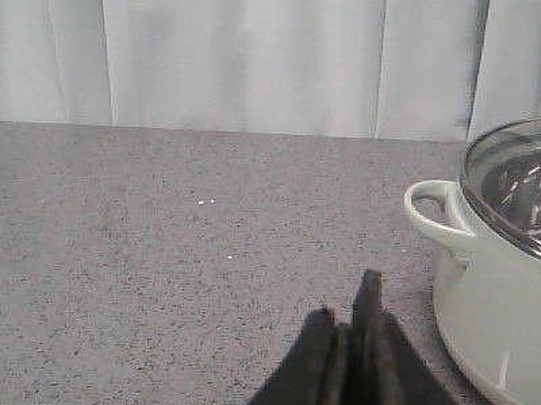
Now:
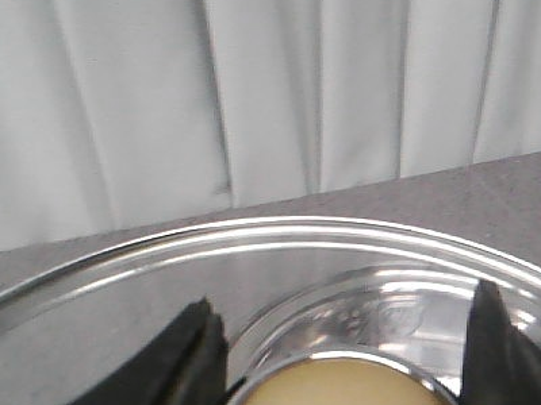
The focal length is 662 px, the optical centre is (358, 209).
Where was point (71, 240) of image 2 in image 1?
[340, 140]
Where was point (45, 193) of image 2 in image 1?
[334, 96]
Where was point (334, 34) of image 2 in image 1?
out of view
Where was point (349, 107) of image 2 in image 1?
out of view
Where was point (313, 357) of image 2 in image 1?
moved
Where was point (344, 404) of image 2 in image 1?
out of view
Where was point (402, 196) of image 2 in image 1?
out of view
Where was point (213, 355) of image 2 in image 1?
on the gripper
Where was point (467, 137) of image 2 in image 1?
out of view
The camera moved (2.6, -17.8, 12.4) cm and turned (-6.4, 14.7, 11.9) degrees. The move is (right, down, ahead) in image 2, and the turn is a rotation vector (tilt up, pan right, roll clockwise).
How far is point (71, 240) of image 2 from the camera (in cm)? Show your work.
In image 1: (340, 140)
Lens distortion: small
Without the rotation = (340, 140) rotated by (6.4, -14.7, -11.9) degrees = (141, 83)
Shift in y = 83 - 240 = -157 px
Pixels from centre = 83 - 209 = -126 px
Depth = (focal length * move down - pixels from centre * move ahead) / shift = (662 * (-17.8) - (-126) * 12.4) / (-157) = (-11783.6 - (-1562.4)) / (-157) = -10221.2 / (-157) = 65.1 cm
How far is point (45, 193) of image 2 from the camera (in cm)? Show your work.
In image 1: (334, 96)
Lens distortion: small
Without the rotation = (334, 96) rotated by (6.4, -14.7, -11.9) degrees = (123, 37)
Shift in y = 37 - 193 = -156 px
Pixels from centre = 37 - 209 = -172 px
Depth = (focal length * move down - pixels from centre * move ahead) / shift = (662 * (-17.8) - (-172) * 12.4) / (-156) = (-11783.6 - (-2132.8)) / (-156) = -9650.8 / (-156) = 61.9 cm
